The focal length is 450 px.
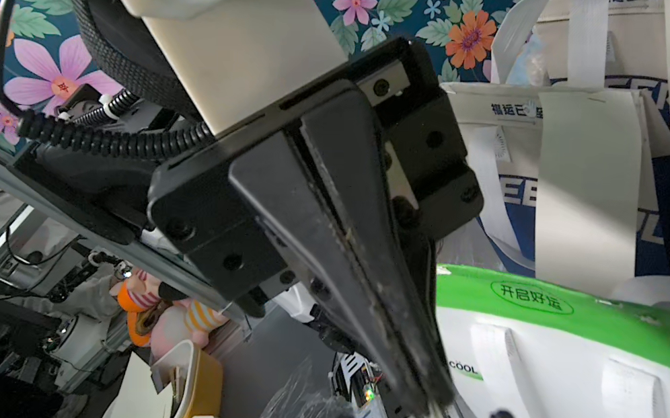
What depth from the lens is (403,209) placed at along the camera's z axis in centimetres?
16.1

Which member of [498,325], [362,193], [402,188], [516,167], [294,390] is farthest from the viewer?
[294,390]

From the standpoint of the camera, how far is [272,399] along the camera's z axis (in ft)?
2.455

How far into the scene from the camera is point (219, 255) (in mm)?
170

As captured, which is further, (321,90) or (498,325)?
(498,325)

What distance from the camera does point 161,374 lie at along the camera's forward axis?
0.884 metres

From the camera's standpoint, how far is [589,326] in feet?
0.690

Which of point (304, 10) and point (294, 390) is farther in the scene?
point (294, 390)

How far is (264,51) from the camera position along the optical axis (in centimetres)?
14.5

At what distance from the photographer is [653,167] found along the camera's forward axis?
0.255m

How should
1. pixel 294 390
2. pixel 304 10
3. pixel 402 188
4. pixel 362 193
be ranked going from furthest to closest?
pixel 294 390, pixel 402 188, pixel 304 10, pixel 362 193

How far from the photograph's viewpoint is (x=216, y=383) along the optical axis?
850 millimetres

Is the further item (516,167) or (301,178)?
(516,167)

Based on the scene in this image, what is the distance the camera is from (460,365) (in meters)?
0.299

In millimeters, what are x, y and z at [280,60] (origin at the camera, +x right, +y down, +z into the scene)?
(-16, -45, 149)

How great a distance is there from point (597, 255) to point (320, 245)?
242 millimetres

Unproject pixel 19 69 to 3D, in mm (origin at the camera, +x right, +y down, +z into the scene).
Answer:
(-412, -177, 671)

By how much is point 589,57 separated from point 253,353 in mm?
733

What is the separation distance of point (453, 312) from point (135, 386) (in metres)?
0.754

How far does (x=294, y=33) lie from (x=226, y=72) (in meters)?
0.024

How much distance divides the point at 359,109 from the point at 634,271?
23.0cm

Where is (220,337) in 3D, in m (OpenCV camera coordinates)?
(-0.218, 0.237, 0.972)

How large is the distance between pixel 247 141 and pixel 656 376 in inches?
8.04
